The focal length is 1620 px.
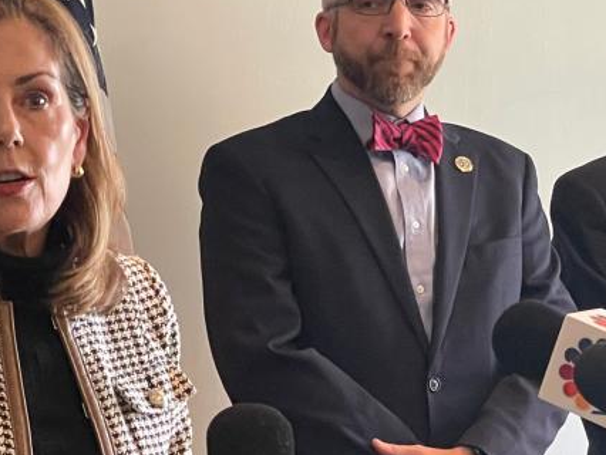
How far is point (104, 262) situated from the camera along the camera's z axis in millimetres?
1762

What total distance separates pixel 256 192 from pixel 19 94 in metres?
1.05

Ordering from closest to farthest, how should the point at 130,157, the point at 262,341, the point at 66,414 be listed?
the point at 66,414, the point at 262,341, the point at 130,157

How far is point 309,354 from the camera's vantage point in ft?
8.38

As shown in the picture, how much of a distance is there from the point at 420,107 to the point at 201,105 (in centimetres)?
60

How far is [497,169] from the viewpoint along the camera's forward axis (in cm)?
286

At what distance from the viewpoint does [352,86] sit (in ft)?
9.34

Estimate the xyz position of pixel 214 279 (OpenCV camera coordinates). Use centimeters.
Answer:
(-15, 9, 269)

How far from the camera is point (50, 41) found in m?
1.72

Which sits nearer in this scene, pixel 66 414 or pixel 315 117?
pixel 66 414

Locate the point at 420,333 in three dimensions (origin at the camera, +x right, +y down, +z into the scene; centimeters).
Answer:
(19, 17, 266)

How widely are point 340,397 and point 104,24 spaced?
1056 millimetres

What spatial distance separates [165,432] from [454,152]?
1232mm

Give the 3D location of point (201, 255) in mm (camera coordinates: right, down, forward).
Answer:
(-182, 50, 2903)

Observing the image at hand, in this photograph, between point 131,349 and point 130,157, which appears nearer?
point 131,349

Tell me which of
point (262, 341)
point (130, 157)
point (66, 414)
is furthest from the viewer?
point (130, 157)

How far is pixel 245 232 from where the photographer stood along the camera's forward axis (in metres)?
2.69

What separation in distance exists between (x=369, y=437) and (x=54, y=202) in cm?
97

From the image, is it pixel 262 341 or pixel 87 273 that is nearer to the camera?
pixel 87 273

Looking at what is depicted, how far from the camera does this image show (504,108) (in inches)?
141

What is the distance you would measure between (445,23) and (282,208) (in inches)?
18.0

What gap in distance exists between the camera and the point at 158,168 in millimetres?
3274

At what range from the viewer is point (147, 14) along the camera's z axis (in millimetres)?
3245
